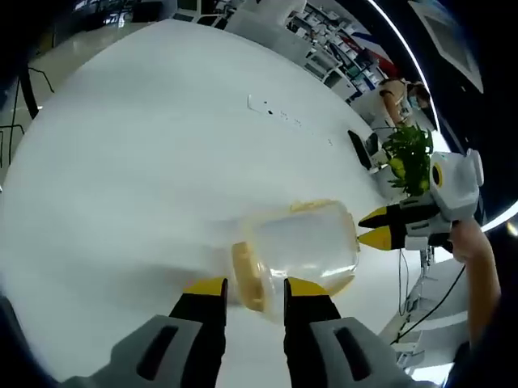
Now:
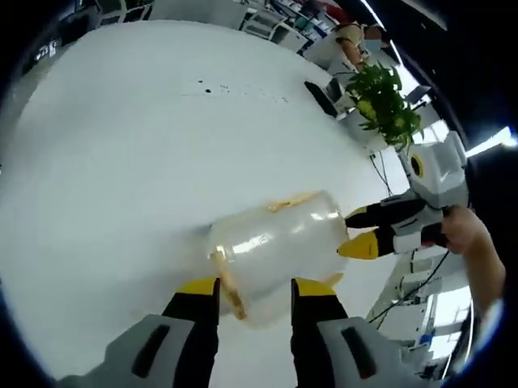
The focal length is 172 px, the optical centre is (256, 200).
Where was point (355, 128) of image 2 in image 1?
[384, 184]
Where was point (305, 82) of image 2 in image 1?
[348, 131]
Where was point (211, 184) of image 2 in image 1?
[255, 191]
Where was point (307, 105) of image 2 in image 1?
[347, 152]
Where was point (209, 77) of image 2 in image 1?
[268, 99]
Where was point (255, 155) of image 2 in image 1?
[296, 180]
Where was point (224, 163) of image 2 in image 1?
[270, 177]
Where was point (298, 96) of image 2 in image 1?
[340, 141]
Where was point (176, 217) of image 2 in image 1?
[216, 206]
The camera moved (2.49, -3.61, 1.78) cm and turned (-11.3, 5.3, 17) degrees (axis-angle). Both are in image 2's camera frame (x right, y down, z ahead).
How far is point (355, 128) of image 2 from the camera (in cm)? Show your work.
Same point in image 1: (384, 184)
Lens distortion: too large to triangulate
Depth by eye ~ 52.8 cm
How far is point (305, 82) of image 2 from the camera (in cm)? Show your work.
Same point in image 1: (348, 131)
Lens distortion: too large to triangulate
Depth by eye ~ 52.1 cm
